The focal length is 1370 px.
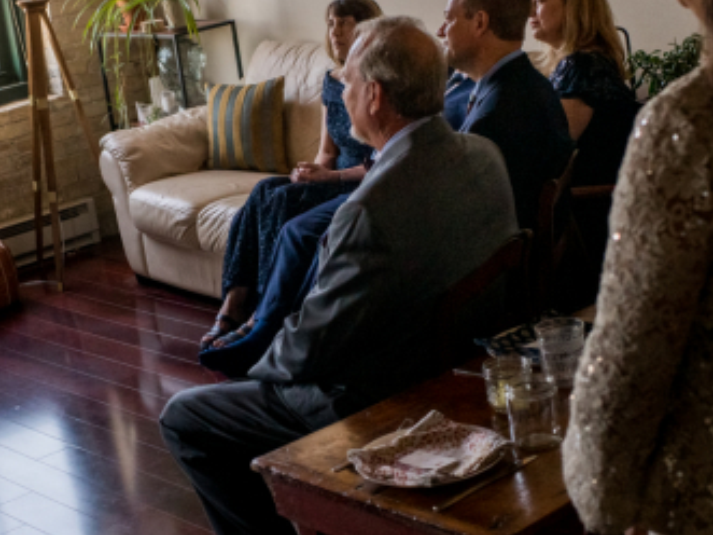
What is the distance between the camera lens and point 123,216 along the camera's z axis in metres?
6.11

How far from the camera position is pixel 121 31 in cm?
672

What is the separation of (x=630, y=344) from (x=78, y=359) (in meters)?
4.13

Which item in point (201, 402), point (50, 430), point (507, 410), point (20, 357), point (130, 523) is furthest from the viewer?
point (20, 357)

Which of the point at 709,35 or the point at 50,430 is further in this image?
the point at 50,430

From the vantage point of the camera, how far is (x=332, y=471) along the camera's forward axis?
93.8 inches

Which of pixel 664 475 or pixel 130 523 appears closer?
pixel 664 475

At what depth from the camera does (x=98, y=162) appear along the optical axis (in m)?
7.06

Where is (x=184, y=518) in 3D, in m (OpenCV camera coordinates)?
(-0.48, 0.69, 3.79)

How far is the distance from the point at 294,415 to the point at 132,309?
299 cm

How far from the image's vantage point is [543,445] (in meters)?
2.36

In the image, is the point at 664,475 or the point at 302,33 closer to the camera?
the point at 664,475

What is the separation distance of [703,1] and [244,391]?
1883 mm

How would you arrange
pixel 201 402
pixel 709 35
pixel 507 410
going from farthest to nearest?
pixel 201 402 > pixel 507 410 > pixel 709 35

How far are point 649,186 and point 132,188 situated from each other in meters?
4.82

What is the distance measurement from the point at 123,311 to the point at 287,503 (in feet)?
11.2

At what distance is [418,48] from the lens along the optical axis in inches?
112

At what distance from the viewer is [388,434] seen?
2.48m

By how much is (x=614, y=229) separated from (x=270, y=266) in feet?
10.8

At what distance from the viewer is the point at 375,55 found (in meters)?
2.85

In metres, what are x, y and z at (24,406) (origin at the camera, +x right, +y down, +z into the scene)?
(-1.19, 0.50, 4.85)

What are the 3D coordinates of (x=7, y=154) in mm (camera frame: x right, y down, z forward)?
(-1740, -564, 6725)

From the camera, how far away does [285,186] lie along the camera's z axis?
189 inches
